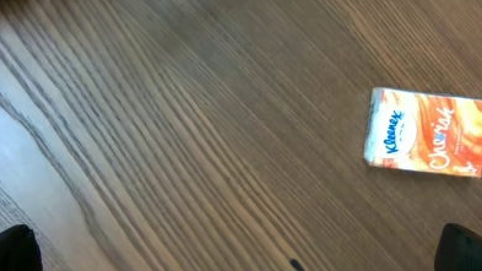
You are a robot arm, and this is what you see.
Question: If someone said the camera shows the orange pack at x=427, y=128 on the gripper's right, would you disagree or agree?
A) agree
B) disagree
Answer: A)

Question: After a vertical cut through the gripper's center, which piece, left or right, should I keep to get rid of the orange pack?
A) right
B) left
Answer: B)

